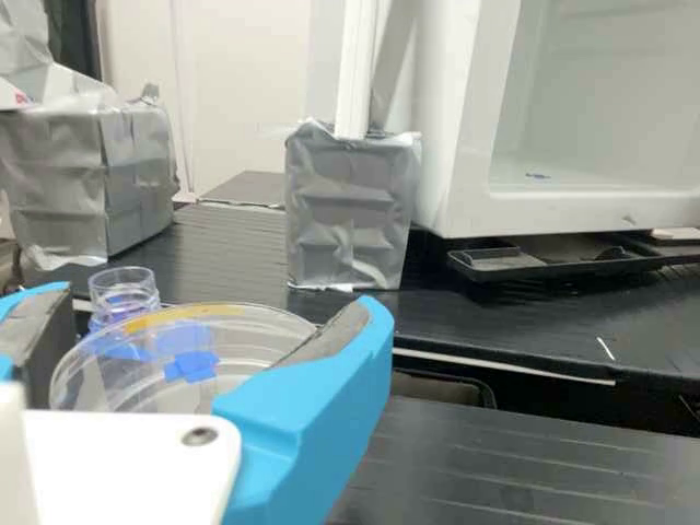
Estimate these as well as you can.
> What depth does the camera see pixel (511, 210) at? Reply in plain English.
Pixel (511, 210) has a depth from the camera of 38.0cm.
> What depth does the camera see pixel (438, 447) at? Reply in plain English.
Pixel (438, 447) has a depth from the camera of 20.7cm.
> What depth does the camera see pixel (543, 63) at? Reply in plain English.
Pixel (543, 63) has a depth from the camera of 63.7cm.
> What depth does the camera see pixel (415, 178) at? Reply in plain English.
Pixel (415, 178) has a depth from the camera of 33.9cm.
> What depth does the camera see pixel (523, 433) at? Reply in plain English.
Pixel (523, 433) has a depth from the camera of 21.9cm.
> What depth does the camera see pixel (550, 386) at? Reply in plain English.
Pixel (550, 386) has a depth from the camera of 30.0cm.
